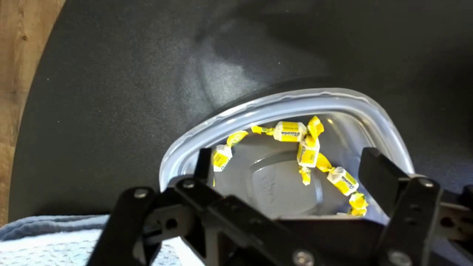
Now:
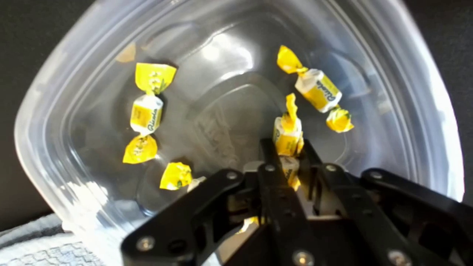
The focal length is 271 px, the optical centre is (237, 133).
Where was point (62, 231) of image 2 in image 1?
hidden
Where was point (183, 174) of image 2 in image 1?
hidden
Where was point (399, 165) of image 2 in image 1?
hidden
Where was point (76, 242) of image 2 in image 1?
hidden
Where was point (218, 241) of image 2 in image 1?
on the gripper
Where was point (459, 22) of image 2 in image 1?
[443, 167]
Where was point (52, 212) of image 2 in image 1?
hidden
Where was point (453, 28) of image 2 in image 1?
[439, 170]
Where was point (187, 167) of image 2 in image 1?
hidden
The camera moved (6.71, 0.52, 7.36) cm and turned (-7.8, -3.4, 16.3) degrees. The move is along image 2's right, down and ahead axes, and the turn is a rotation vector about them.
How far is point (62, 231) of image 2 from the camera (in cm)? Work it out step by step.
Same point in image 1: hidden, so can't triangulate
Estimated depth: about 20.1 cm
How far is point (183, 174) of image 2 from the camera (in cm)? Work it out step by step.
Same point in image 1: hidden, so can't triangulate
Estimated depth: about 17.7 cm
